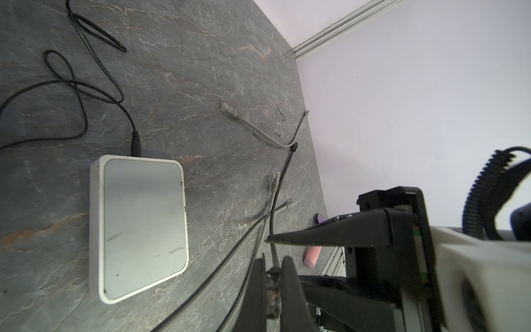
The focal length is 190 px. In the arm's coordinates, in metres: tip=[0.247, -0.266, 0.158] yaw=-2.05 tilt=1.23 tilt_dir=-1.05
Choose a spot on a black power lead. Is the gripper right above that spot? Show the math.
Black power lead: at (76, 18)
Where the gripper would land: (267, 271)
Error right in the picture ≈ -0.100 m
Error up in the picture ≈ 0.187 m
Picture right, in the arm's axes = (cos(yaw), sin(yaw)) = (cos(-2.05), sin(-2.05)) = (-0.461, -0.887)
Picture up, in the arm's axes = (-sin(yaw), cos(yaw)) = (0.887, -0.461)
Move = error right · picture right + error up · picture up = -0.100 · (-0.461, -0.887) + 0.187 · (0.887, -0.461) = (0.212, 0.002) m
Target = tip + move = (0.247, -0.266) + (0.212, 0.002) = (0.459, -0.264) m
Distance to move = √(0.212² + 0.002²) = 0.212 m
Lined up (within 0.02 m)? 0.212 ≥ 0.02, so no
